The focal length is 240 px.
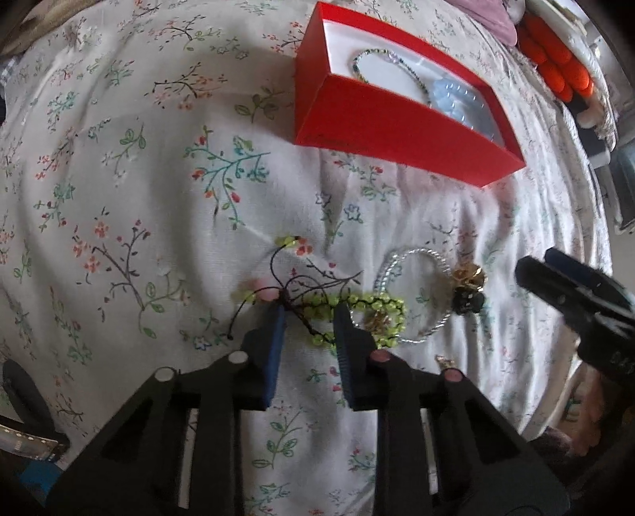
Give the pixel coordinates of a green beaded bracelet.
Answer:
(357,314)

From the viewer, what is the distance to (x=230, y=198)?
11.5cm

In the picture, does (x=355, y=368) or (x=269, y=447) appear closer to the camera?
(x=355, y=368)

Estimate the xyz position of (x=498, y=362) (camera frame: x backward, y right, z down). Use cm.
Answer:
(-15.1, 17.2, 10.1)

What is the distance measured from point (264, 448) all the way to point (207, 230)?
119 millimetres

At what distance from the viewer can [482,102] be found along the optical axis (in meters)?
0.149

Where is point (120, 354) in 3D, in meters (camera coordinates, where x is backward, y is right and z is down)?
(-0.092, -0.099, 0.055)

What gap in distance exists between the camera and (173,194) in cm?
11.0

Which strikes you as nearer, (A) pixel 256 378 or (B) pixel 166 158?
(A) pixel 256 378

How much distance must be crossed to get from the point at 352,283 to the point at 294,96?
0.124 metres

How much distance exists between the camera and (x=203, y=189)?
0.363 feet

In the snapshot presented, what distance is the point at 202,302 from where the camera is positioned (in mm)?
108

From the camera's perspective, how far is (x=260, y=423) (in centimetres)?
10.2

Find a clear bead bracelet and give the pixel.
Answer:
[416,293]

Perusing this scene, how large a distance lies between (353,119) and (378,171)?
0.149ft

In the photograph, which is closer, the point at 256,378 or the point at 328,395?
the point at 256,378

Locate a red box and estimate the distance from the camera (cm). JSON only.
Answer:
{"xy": [381, 127], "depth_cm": 11.7}

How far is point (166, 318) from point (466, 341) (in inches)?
7.84

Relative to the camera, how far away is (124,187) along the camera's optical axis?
10.6 cm

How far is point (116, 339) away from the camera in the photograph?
93mm
